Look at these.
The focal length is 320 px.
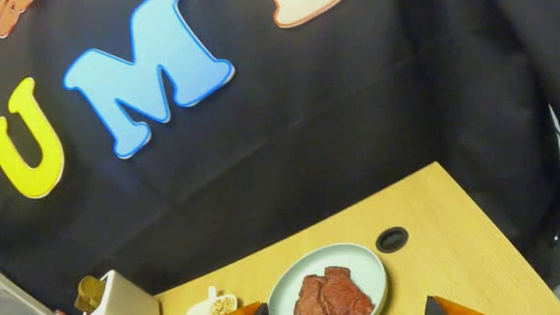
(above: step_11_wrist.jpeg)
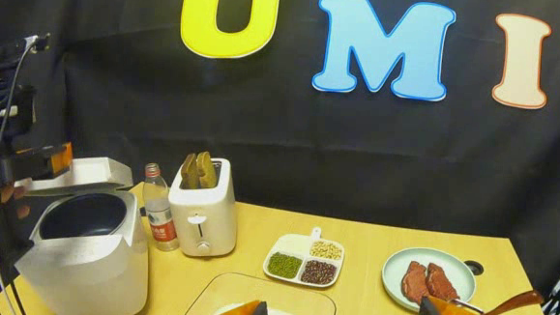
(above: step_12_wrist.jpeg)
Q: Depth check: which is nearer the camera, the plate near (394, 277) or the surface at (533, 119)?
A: plate near (394, 277)
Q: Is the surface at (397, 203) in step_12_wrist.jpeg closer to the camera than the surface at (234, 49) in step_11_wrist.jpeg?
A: No.
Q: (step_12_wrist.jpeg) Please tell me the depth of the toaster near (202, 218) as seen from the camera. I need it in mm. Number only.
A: 610
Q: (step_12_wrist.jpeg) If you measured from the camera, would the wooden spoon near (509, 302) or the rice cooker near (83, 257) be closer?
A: wooden spoon
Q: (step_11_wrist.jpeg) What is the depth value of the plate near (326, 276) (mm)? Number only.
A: 429
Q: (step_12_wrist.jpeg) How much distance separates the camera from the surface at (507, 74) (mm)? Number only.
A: 647
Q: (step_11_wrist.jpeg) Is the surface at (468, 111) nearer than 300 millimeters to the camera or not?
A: No.
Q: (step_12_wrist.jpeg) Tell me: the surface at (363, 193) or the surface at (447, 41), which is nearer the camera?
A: surface at (447, 41)
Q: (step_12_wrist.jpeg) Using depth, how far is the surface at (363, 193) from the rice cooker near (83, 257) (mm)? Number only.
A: 724
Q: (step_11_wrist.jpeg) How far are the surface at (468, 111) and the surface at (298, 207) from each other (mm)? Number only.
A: 452
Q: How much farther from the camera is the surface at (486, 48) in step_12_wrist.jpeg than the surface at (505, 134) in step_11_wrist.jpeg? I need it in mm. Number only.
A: 108
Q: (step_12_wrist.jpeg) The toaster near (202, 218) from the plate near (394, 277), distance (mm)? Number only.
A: 409
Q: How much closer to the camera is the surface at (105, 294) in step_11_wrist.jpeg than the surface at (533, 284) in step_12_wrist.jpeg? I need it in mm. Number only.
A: 141
